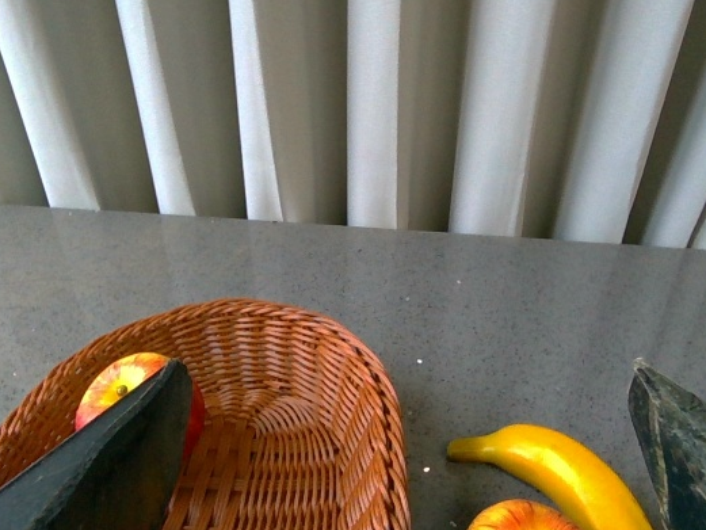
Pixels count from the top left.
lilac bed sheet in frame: No.
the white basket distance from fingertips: No white basket in this image.
